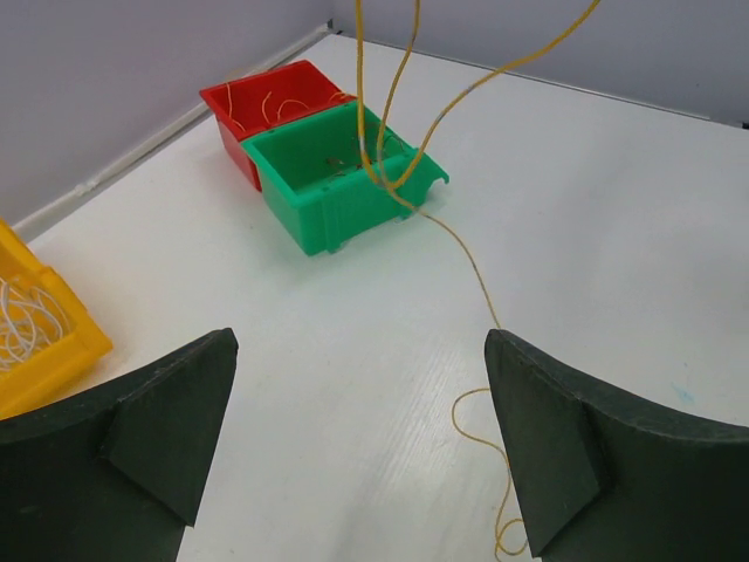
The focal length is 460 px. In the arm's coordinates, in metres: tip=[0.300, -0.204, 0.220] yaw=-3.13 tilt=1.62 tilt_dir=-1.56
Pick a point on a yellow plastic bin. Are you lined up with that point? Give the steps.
Yellow plastic bin: at (32, 383)
Spot straight below the gripper: (384, 518)
Gap right in the picture ≈ -0.257 m
Gap up in the picture ≈ 0.084 m
Picture right, in the arm's axes = (cos(yaw), sin(yaw)) = (cos(-3.13), sin(-3.13)) = (-1.000, -0.012)
Picture up, in the arm's axes = (-sin(yaw), cos(yaw)) = (0.012, -1.000)
Move = gap right × picture right + gap up × picture up = -0.257 × (-1.000, -0.012) + 0.084 × (0.012, -1.000) = (0.258, -0.081) m
Target = tip + move = (0.300, -0.204) + (0.258, -0.081) = (0.558, -0.285) m
Distance to move = √(0.258² + (-0.081)²) = 0.270 m
Lined up (within 0.02 m)? 0.270 ≥ 0.02, so no
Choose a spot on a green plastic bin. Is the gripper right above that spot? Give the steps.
Green plastic bin: at (318, 190)
Spot straight below the gripper: (384, 518)
Gap right in the picture ≈ -0.051 m
Gap up in the picture ≈ 0.247 m
Picture right, in the arm's axes = (cos(yaw), sin(yaw)) = (cos(-3.13), sin(-3.13)) = (-1.000, -0.012)
Picture up, in the arm's axes = (-sin(yaw), cos(yaw)) = (0.012, -1.000)
Move = gap right × picture right + gap up × picture up = -0.051 × (-1.000, -0.012) + 0.247 × (0.012, -1.000) = (0.054, -0.246) m
Target = tip + move = (0.300, -0.204) + (0.054, -0.246) = (0.354, -0.450) m
Distance to move = √(0.054² + (-0.246)²) = 0.252 m
Lined up (within 0.02 m)? 0.252 ≥ 0.02, so no
